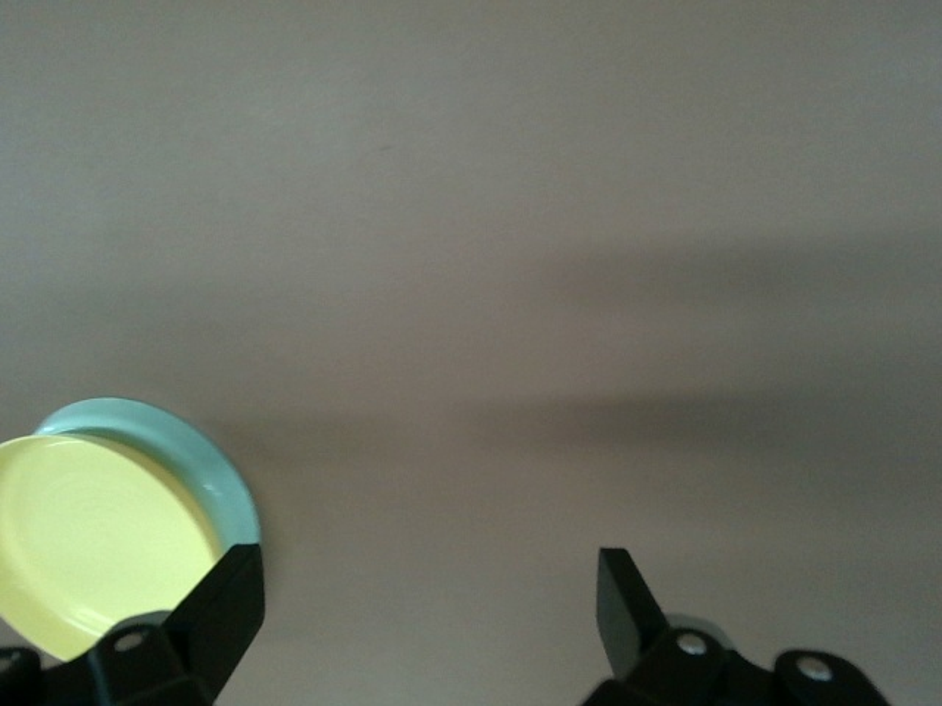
the yellow plate located at column 106, row 543 camera range: 37.7 cm
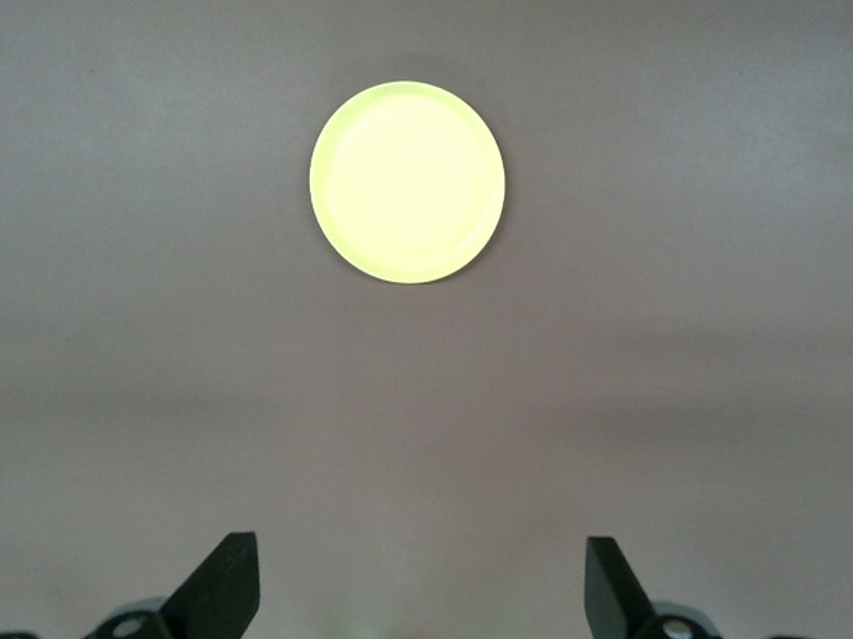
the yellow plate located at column 408, row 180 camera range: 54.3 cm
